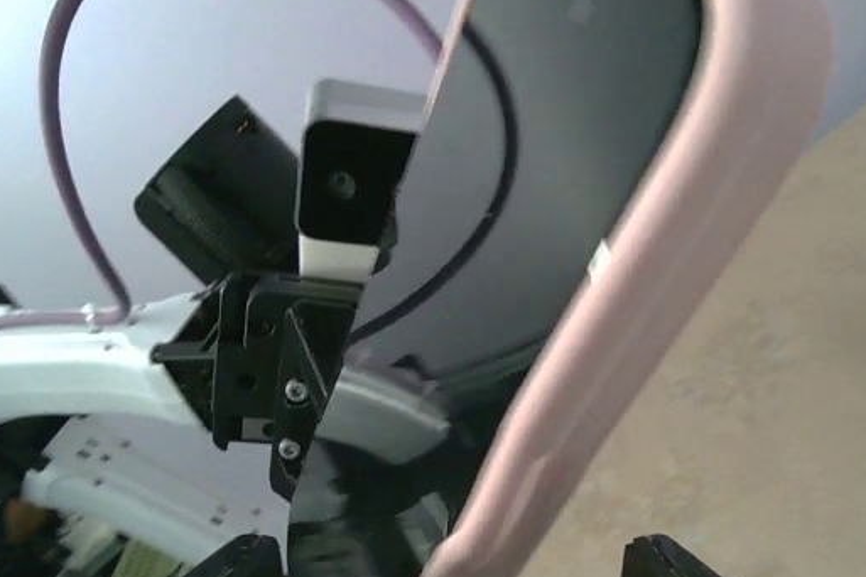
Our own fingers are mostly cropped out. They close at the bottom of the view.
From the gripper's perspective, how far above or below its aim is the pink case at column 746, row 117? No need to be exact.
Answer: up by 0.07m
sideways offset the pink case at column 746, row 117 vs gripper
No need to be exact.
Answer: right by 0.02m
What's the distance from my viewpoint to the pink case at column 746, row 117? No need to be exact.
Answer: 0.05m
